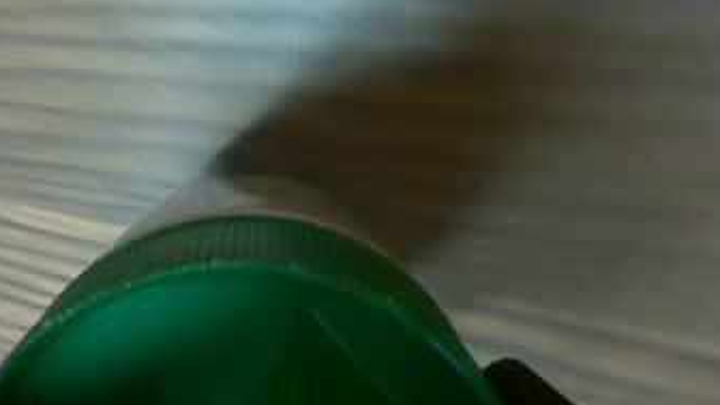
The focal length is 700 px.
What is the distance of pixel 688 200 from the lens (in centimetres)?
16.8

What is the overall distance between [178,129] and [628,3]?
4.27 inches

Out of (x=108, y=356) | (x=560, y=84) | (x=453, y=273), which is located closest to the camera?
(x=108, y=356)

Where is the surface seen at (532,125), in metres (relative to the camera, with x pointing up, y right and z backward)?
(0.018, 0.039, -0.165)

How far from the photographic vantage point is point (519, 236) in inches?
6.96

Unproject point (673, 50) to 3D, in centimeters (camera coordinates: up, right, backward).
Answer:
(3.3, 6.6, -15.5)

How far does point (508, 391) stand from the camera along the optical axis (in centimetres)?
9.7

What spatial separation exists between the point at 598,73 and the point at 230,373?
0.119 metres

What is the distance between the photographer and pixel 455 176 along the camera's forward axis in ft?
0.565

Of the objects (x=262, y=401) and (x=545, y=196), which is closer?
(x=262, y=401)

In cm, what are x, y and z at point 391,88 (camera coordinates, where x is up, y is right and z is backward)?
(2.7, 0.7, -16.5)

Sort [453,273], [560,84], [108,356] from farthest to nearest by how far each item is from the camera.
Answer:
[453,273] → [560,84] → [108,356]

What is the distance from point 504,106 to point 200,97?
0.073 meters

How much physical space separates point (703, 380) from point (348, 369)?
0.145 metres

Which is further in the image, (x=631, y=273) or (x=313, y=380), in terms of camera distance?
(x=631, y=273)

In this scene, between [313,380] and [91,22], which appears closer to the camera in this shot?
[313,380]

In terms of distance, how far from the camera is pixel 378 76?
164 mm

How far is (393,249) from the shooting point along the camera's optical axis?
0.597 ft

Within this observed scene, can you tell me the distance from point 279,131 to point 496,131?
0.052 m

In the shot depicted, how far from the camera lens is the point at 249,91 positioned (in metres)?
0.169

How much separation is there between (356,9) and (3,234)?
0.125 metres

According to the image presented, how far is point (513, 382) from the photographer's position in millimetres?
98

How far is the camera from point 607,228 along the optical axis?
17.3cm
